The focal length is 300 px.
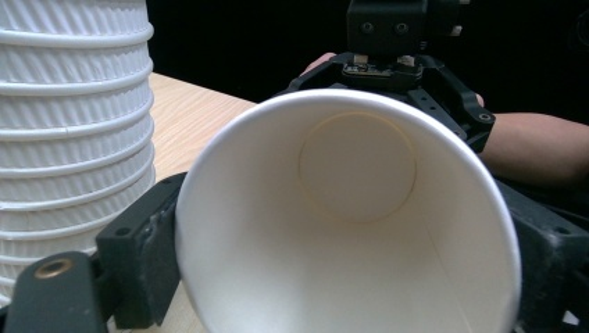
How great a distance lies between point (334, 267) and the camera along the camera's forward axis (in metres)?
0.10

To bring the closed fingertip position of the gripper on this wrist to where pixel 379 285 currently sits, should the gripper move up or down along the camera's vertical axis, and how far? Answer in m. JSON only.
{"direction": "down", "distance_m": 0.029}

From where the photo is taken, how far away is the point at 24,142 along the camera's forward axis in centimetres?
10.0

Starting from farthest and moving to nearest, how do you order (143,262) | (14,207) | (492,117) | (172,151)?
1. (172,151)
2. (492,117)
3. (14,207)
4. (143,262)

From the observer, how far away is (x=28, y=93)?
0.304ft

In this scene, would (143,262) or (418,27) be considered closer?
(143,262)

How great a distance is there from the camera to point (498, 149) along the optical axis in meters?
0.32

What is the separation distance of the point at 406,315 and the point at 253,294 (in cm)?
4.2

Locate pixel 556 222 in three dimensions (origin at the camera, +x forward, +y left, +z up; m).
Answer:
(0.060, -0.053, -0.011)

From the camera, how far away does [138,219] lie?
0.06 metres

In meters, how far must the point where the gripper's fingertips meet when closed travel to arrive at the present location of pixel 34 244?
0.12

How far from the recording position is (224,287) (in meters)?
0.08

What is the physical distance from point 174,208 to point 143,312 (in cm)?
2.3

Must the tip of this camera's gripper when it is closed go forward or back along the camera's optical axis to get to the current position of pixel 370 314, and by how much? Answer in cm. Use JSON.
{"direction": "back", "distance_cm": 2.7}

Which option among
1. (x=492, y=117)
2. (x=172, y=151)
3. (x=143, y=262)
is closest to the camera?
(x=143, y=262)

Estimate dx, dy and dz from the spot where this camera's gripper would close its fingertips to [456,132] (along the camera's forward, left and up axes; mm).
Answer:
(37, -71, 25)

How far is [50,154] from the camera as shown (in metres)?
0.10

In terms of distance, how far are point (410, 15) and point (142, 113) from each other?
0.493 ft

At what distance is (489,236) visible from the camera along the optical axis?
0.06 metres

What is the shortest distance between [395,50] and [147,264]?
0.18 m

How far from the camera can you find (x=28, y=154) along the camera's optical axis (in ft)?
0.34

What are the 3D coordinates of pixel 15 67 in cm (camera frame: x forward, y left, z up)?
(9.1, 8.4, 3.0)

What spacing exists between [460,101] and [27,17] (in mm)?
184

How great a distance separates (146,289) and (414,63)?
186 mm

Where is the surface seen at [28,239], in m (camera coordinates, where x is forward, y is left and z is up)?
(0.117, 0.104, -0.028)

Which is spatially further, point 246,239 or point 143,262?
point 246,239

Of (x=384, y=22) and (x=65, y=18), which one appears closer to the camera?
(x=65, y=18)
